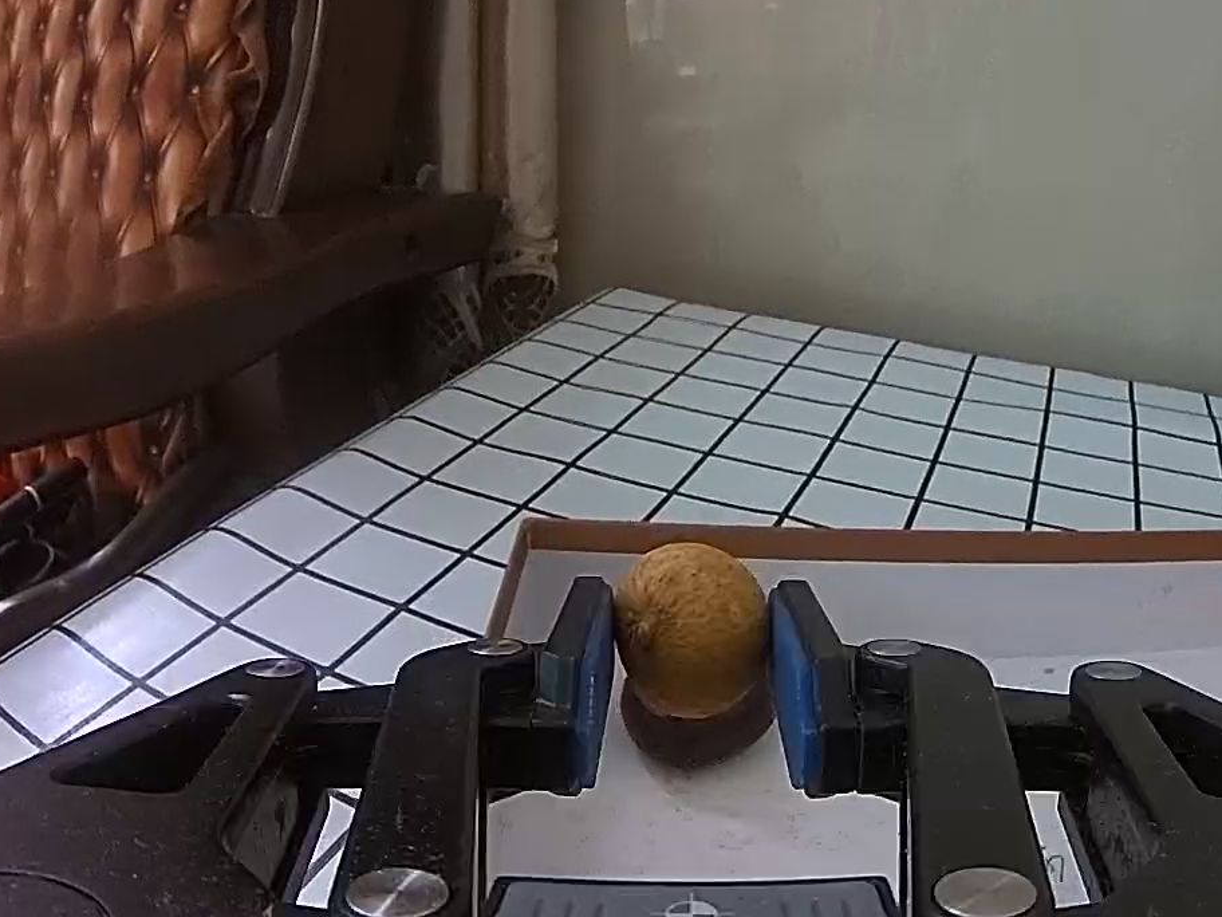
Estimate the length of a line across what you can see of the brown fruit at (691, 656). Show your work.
Actual size ≈ 2.5 cm
Endpoints: (691, 542), (691, 719)
Size in pixels = 719 - 542 = 177 px
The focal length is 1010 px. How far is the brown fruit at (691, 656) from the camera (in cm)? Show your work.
Depth = focal length × actual size / size in pixels = 1010 × 2.5 / 177 = 14.3 cm
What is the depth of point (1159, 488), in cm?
42.3
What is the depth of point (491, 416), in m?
0.464
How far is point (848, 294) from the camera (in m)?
0.635
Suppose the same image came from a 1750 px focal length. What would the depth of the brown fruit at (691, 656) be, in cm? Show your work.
Depth = focal length × actual size / size in pixels = 1750 × 2.5 / 177 = 24.7 cm
